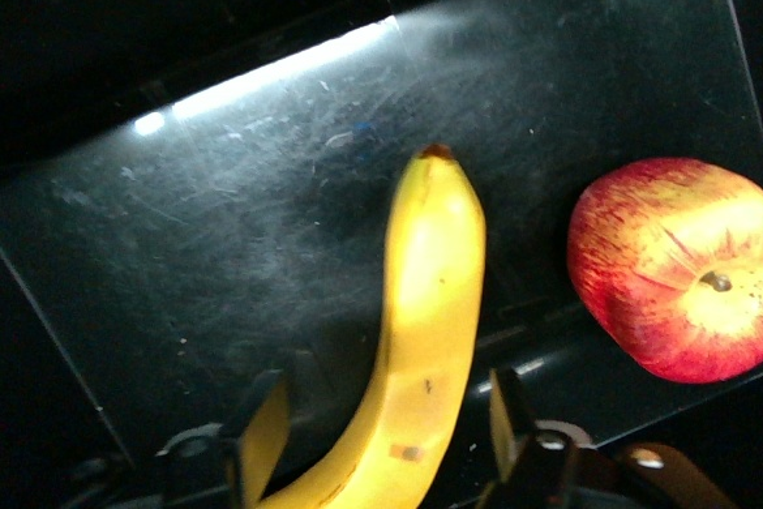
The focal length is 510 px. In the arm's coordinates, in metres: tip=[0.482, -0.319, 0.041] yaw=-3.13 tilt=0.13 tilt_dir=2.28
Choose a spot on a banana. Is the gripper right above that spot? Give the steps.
Banana: at (384, 462)
Where the gripper would land: (389, 379)
Gap right in the picture: about -0.003 m
Gap up in the picture: about -0.029 m
Picture right, in the arm's axes = (cos(yaw), sin(yaw)) = (cos(-3.13), sin(-3.13)) = (-1.000, -0.012)
Picture up, in the arm's axes = (-sin(yaw), cos(yaw)) = (0.012, -1.000)
Move = gap right * picture right + gap up * picture up = -0.003 * (-1.000, -0.012) + (-0.029) * (0.012, -1.000) = (0.003, 0.029) m
New position = tip + move = (0.482, -0.319) + (0.003, 0.029) = (0.485, -0.290) m
Distance to move = sqrt(0.003^2 + 0.029^2) = 0.029 m
Lined up (within 0.02 m)? 0.029 >= 0.02, so no
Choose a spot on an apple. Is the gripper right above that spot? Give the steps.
Apple: at (688, 257)
Where the gripper would land: (389, 379)
Gap right in the picture: about 0.088 m
Gap up in the picture: about 0.047 m
Picture right, in the arm's axes = (cos(yaw), sin(yaw)) = (cos(-3.13), sin(-3.13)) = (-1.000, -0.012)
Picture up, in the arm's axes = (-sin(yaw), cos(yaw)) = (0.012, -1.000)
Move = gap right * picture right + gap up * picture up = 0.088 * (-1.000, -0.012) + 0.047 * (0.012, -1.000) = (-0.087, -0.048) m
New position = tip + move = (0.482, -0.319) + (-0.087, -0.048) = (0.395, -0.367) m
Distance to move = sqrt((-0.087)^2 + (-0.048)^2) = 0.099 m
Lined up (within 0.02 m)? 0.099 >= 0.02, so no
